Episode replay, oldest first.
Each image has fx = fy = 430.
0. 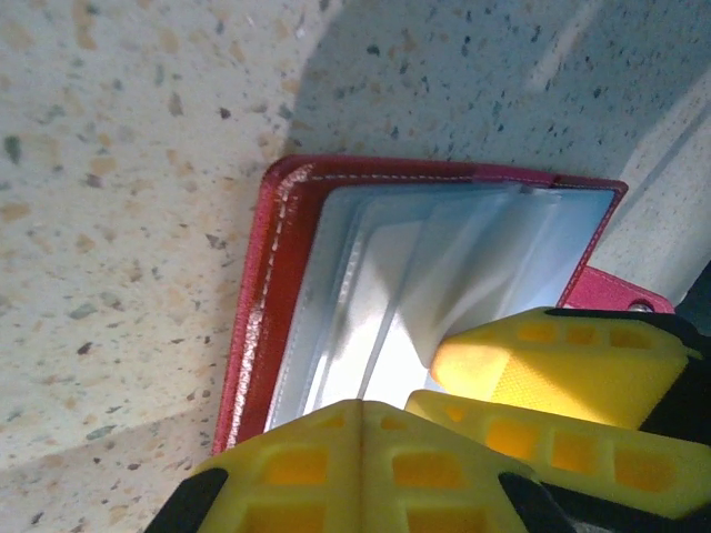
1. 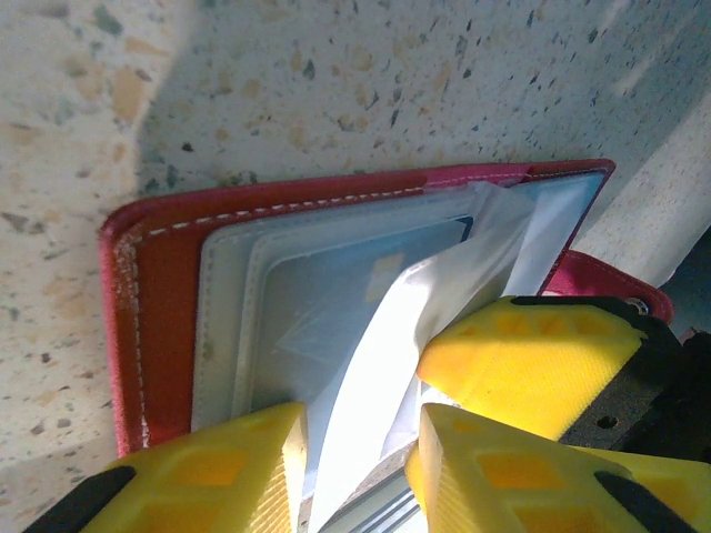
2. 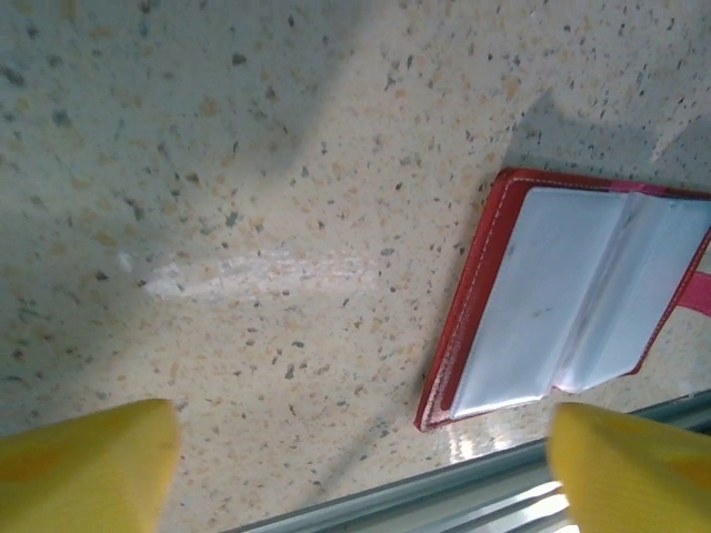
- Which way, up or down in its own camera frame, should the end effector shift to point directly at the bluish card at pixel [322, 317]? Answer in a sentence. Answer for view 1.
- Pointing the TCP at the bluish card at pixel [322, 317] means moving it in the image up.
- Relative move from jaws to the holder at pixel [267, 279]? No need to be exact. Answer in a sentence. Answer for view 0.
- Relative to the jaws and in their own frame, the holder at pixel [267, 279] is 2 cm left, 4 cm up and 0 cm back.
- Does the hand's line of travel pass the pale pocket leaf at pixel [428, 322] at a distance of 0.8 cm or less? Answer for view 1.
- no
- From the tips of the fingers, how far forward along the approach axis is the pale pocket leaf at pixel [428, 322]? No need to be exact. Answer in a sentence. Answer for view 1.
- The axial distance from the jaws to the pale pocket leaf at pixel [428, 322] is 4 cm.
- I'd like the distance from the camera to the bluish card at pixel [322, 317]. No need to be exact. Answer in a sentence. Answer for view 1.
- Seen from the camera, the bluish card at pixel [322, 317] lies at a depth of 9 cm.
